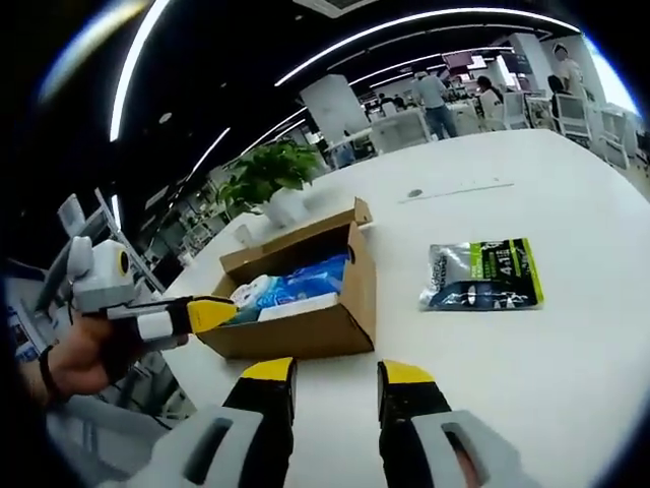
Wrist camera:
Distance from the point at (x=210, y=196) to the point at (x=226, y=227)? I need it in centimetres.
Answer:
It comes to 477.4 centimetres.
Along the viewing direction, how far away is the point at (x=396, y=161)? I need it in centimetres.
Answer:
It's 78.8 centimetres away.
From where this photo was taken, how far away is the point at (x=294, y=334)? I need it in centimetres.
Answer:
Its depth is about 22.8 centimetres.
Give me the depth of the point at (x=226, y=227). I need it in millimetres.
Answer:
That's 1655 millimetres.
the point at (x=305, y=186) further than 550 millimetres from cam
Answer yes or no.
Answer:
Yes.
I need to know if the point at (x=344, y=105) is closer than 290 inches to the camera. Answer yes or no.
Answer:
Yes.
